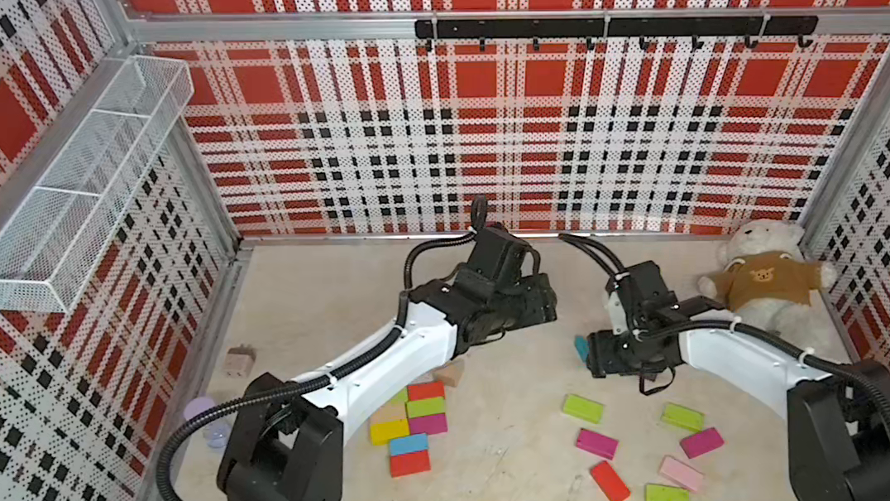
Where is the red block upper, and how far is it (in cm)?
(436, 391), 100.8 cm
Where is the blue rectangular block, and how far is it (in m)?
(400, 445), 0.952 m
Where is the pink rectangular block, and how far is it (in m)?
(678, 472), 0.915 m
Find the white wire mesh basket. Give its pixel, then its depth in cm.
(45, 262), 69.6 cm
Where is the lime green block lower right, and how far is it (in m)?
(668, 497), 0.885 m
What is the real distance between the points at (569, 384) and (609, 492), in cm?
18.8
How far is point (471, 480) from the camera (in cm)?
92.3
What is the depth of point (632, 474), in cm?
91.9
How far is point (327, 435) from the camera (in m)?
0.479
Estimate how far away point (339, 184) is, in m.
1.185
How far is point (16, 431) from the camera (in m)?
0.720
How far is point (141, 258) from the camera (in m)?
0.979
